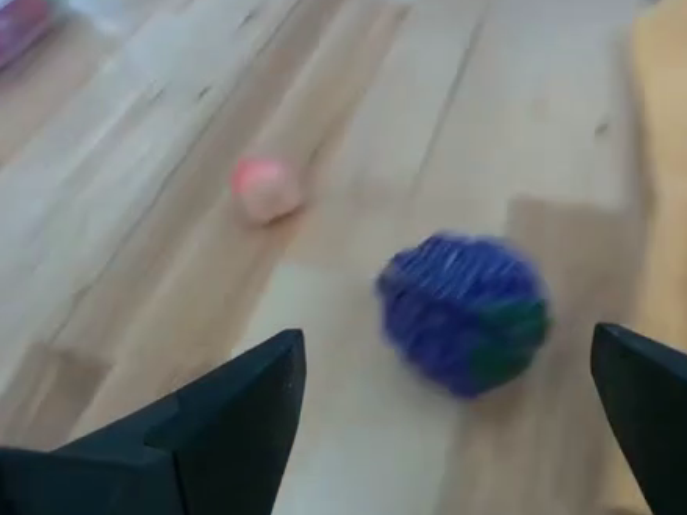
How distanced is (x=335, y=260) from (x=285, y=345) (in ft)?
0.38

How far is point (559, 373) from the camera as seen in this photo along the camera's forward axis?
16.5 cm

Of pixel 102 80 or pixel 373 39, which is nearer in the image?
pixel 373 39

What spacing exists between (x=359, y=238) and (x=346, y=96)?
97 mm

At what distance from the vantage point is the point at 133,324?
212mm

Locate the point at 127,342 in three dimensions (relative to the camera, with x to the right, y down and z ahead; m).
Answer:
(-0.084, 0.033, 0.209)

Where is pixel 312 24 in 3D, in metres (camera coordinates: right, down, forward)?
(-0.019, -0.145, 0.320)

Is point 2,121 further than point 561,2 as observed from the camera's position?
Yes

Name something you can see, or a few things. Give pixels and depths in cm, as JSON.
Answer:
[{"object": "pink fruit", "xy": [266, 185], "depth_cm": 21.4}, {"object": "grapes", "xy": [463, 313], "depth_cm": 13.4}]

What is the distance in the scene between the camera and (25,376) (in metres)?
0.21

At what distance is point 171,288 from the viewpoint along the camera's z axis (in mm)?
219

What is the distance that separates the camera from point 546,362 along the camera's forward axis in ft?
0.55

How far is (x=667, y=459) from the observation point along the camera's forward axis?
0.246ft

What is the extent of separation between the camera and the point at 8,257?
24.8 cm

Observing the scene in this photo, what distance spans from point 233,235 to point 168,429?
16.9cm

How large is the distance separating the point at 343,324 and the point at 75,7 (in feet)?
1.12

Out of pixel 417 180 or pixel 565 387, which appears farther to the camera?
pixel 417 180

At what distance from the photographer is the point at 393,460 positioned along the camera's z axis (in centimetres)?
16.1
